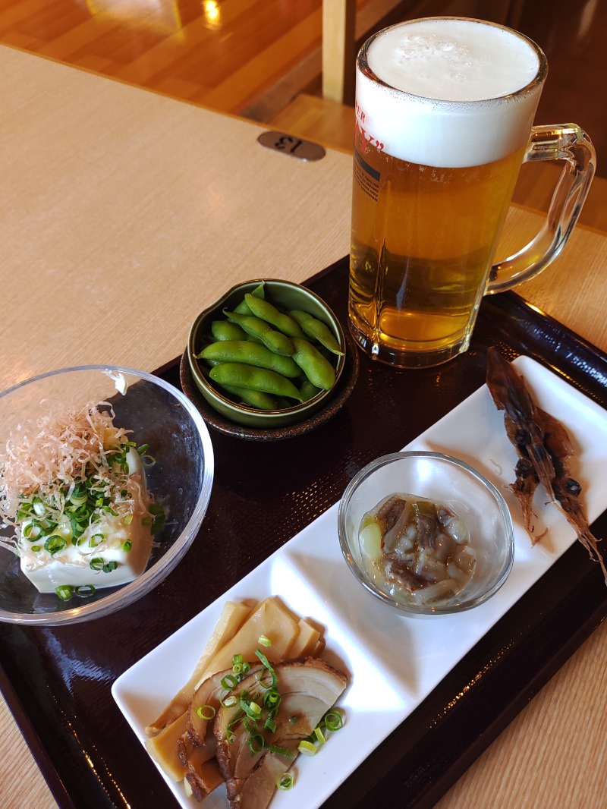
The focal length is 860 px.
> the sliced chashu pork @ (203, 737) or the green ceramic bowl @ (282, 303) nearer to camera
the sliced chashu pork
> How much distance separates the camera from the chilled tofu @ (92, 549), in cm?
38.9 centimeters
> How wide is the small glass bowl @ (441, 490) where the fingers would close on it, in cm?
8.6 centimeters
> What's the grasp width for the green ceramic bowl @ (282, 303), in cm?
8.0 centimeters
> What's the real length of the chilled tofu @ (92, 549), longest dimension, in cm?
6.0 centimeters
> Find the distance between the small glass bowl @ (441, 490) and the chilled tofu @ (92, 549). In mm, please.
167 millimeters
